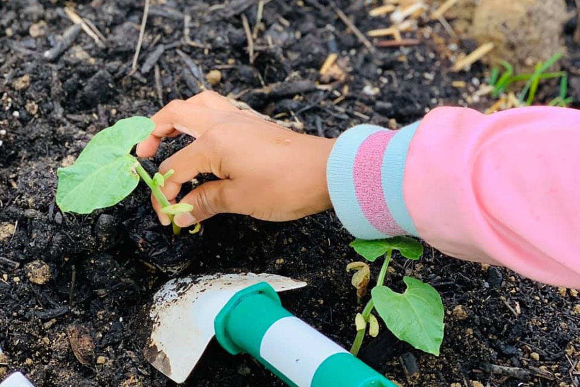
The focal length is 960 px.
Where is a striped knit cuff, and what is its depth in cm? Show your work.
Location: (370, 180)
Opposite edges: (368, 125), (373, 238)
Apparent size = √((373 - 368)² + (238 - 125)²) = 113 px
True size ≈ 6.3 cm
Depth = focal length × true size / apparent size = 960 × 6.3 / 113 = 53.5 cm
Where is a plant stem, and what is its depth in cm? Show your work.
Location: (370, 305)
Opposite edges: (354, 354), (391, 250)
Apparent size = √((391 - 354)² + (354 - 250)²) = 110 px
True size ≈ 6.5 cm
Depth = focal length × true size / apparent size = 960 × 6.5 / 110 = 56.7 cm
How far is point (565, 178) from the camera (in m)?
0.49
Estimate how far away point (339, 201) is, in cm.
54.1
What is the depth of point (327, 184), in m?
0.54
